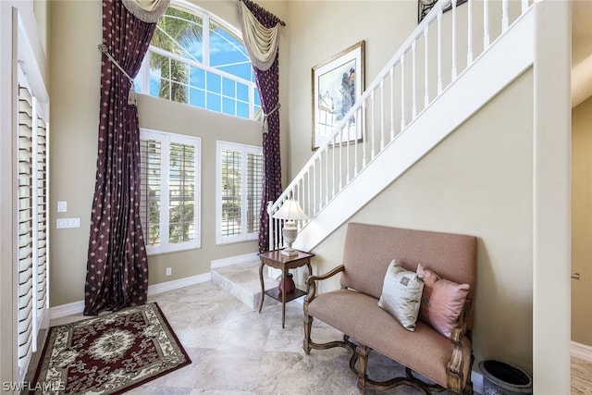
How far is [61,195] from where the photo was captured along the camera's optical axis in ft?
9.50

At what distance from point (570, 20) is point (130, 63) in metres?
4.12

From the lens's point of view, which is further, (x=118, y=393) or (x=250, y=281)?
(x=250, y=281)

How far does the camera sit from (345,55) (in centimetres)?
407

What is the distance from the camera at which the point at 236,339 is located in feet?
8.08

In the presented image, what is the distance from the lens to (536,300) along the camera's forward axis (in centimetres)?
139

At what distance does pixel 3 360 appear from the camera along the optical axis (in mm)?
1279

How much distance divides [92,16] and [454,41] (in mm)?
3985

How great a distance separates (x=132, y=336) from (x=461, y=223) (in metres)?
3.17

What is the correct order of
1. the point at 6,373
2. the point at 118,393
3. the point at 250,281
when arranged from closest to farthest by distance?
the point at 6,373 < the point at 118,393 < the point at 250,281

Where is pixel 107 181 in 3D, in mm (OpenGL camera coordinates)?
(-2270, 190, -3037)

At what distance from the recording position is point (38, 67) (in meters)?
2.06

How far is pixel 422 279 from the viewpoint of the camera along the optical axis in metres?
1.84

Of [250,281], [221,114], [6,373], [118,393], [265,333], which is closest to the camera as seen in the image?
[6,373]

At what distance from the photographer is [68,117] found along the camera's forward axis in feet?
9.59

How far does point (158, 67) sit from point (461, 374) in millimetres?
4726

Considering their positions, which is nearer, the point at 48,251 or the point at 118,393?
the point at 118,393

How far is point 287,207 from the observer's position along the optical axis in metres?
2.93

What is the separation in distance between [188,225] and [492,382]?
3.77m

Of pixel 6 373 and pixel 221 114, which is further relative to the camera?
pixel 221 114

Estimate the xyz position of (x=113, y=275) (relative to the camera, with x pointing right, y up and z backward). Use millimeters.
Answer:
(-2240, -953, -3088)

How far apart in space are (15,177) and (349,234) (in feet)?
8.09

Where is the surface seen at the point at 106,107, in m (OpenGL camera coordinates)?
(-2.28, 1.08, -3.04)
